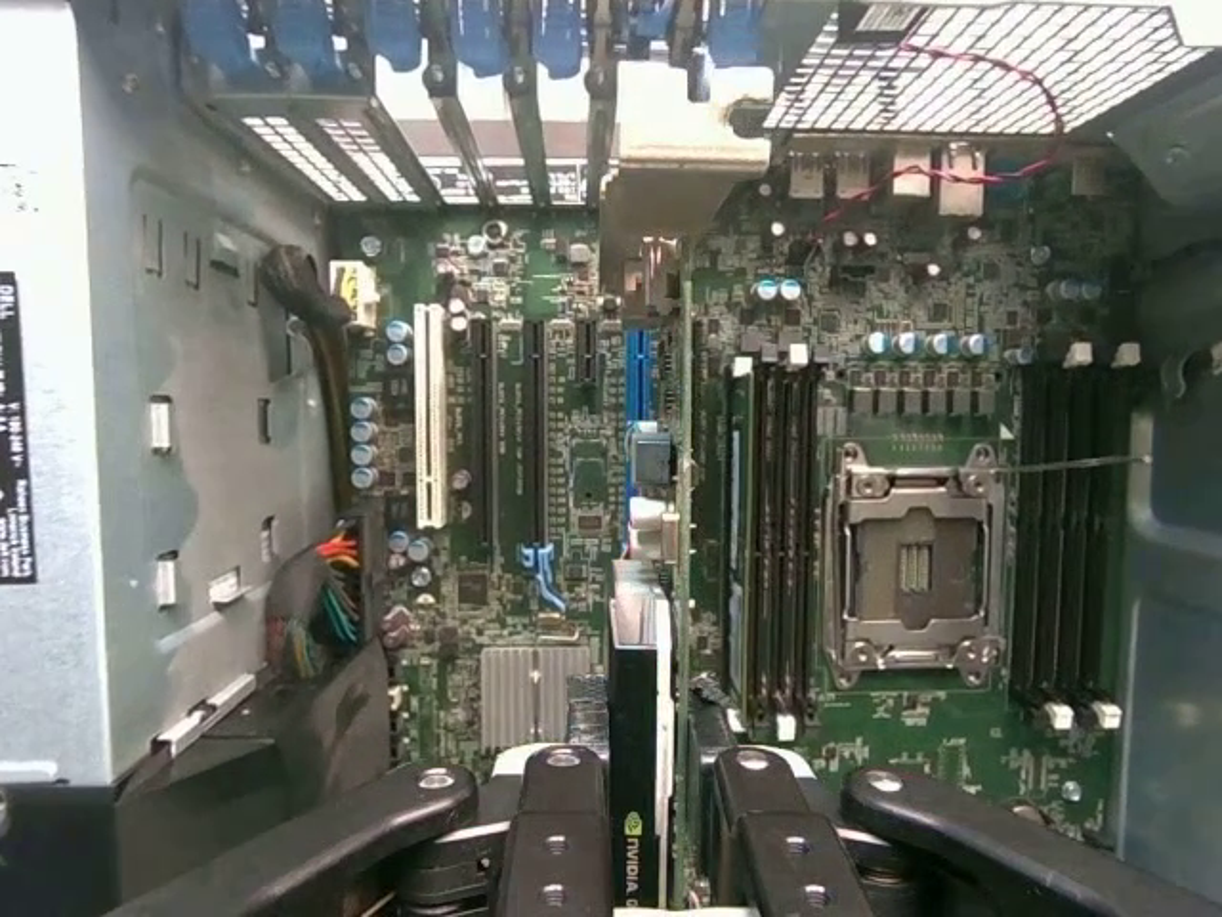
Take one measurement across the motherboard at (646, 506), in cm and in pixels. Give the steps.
Physical size ~ 30.5 cm
Edges: (384, 508), (1121, 503)
Size in the image = sqrt((1121 - 384)**2 + (508 - 503)**2) = 737 px
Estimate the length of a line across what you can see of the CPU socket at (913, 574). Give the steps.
Physical size ~ 8.4 cm
Edges: (913, 467), (913, 669)
Size in the image = 669 - 467 = 202 px
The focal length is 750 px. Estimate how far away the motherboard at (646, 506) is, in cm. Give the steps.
Depth = focal length * physical size / size in the image = 750 * 30.5 / 737 = 31.0 cm
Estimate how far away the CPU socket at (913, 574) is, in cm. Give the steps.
Depth = focal length * physical size / size in the image = 750 * 8.4 / 202 = 31.2 cm
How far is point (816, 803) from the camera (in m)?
0.100
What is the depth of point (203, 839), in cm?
17.6
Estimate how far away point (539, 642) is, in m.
0.308
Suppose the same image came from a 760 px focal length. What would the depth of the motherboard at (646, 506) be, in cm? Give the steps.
Depth = focal length * physical size / size in the image = 760 * 30.5 / 737 = 31.5 cm
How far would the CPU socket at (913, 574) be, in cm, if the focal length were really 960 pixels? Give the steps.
Depth = focal length * physical size / size in the image = 960 * 8.4 / 202 = 39.9 cm
